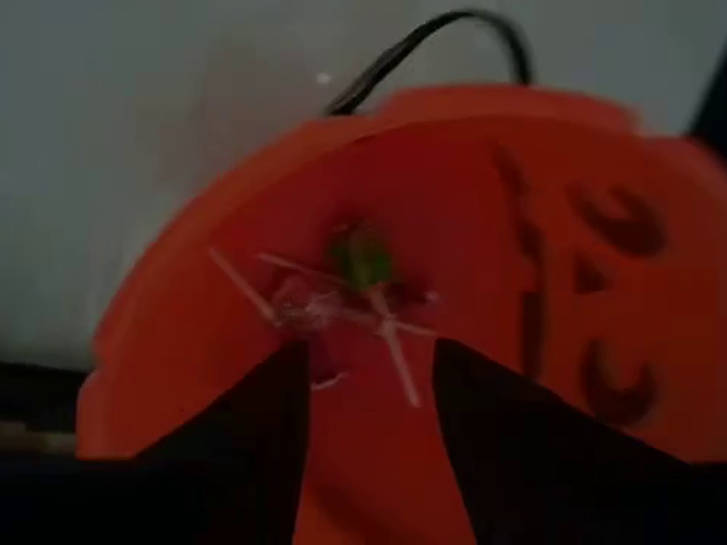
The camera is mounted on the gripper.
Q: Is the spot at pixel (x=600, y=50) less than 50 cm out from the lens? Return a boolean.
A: True
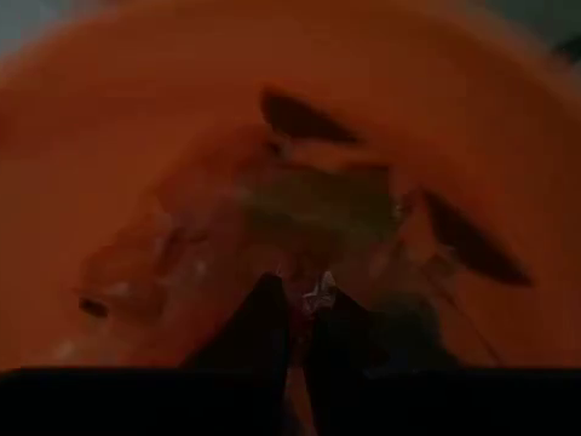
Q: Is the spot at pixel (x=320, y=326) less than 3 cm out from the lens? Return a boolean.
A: False
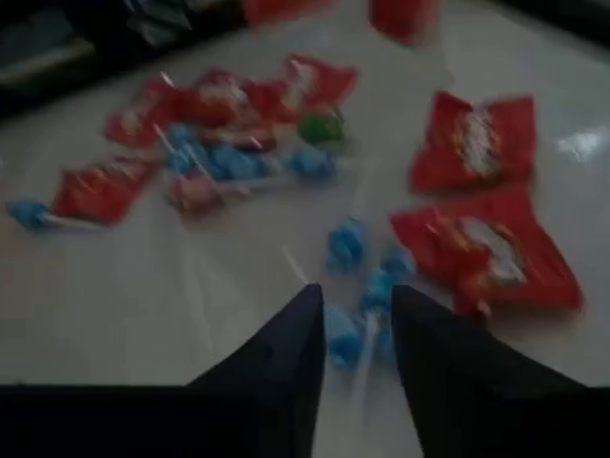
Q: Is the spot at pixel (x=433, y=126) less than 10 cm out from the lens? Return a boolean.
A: False
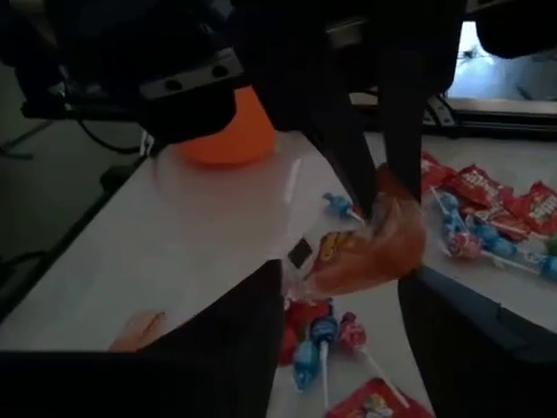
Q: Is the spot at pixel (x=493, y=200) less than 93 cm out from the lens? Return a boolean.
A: True
